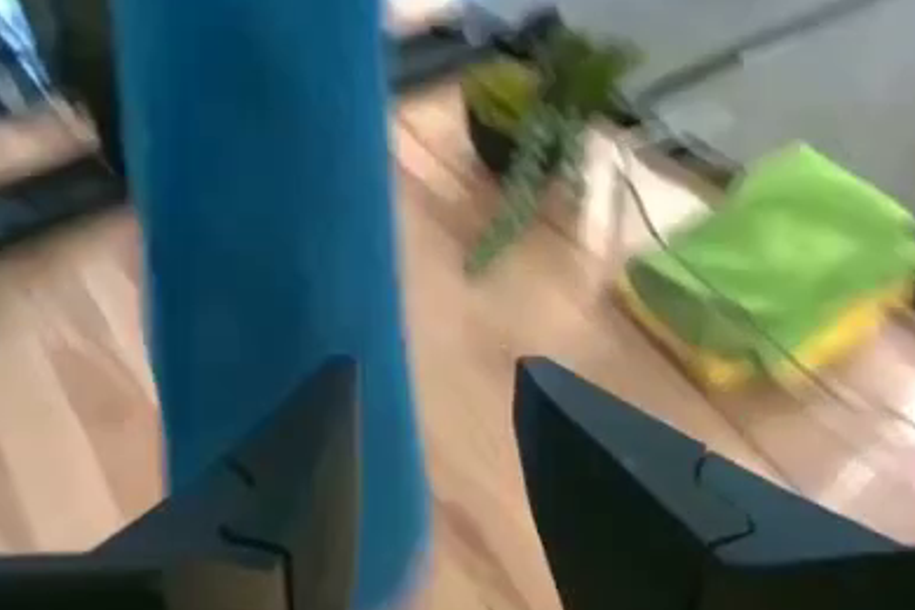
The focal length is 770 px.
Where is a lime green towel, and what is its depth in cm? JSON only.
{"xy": [801, 247], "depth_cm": 44.7}
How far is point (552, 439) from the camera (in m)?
0.092
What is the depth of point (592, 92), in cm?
56.1
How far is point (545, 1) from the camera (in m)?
2.744
